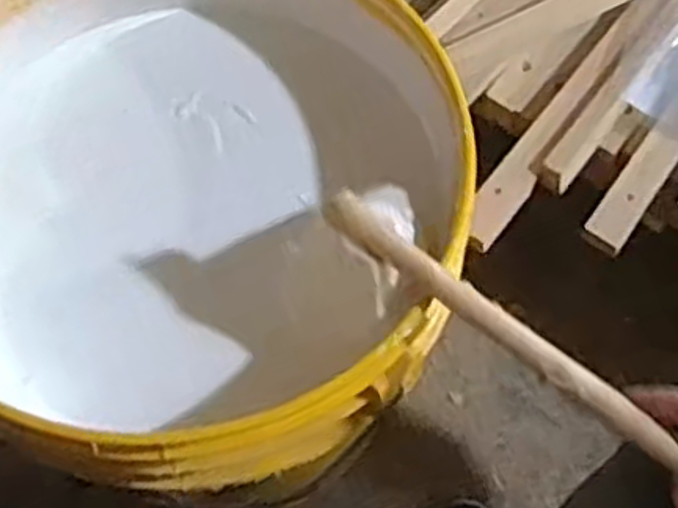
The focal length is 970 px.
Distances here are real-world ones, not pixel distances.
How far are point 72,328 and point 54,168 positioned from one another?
0.11 metres

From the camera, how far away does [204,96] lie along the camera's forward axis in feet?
2.06

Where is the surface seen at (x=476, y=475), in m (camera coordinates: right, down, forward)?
(0.115, 0.184, 0.814)

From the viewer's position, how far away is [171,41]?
636 millimetres

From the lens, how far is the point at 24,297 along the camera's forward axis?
56.8cm

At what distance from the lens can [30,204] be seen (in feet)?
1.94

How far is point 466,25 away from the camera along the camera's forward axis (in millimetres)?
738

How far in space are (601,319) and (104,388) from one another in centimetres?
47.1

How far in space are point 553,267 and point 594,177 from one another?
0.09 meters

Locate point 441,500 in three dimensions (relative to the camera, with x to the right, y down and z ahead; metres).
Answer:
(0.085, 0.202, 0.803)

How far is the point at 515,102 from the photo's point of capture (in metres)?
0.74

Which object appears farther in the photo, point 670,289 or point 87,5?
point 670,289

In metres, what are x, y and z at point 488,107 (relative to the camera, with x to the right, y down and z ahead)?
(0.117, -0.115, 0.745)

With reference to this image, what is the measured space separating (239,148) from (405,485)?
13.54 inches

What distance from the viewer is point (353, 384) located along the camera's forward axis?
506 mm

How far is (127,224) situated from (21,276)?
0.07m

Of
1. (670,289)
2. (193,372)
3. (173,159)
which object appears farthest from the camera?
(670,289)

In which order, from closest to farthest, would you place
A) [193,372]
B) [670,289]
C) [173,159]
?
1. [193,372]
2. [173,159]
3. [670,289]

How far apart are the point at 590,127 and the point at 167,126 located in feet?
1.00

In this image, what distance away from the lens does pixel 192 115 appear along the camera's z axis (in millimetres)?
623

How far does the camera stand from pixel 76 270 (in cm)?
58.0

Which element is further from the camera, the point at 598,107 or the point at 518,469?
the point at 518,469
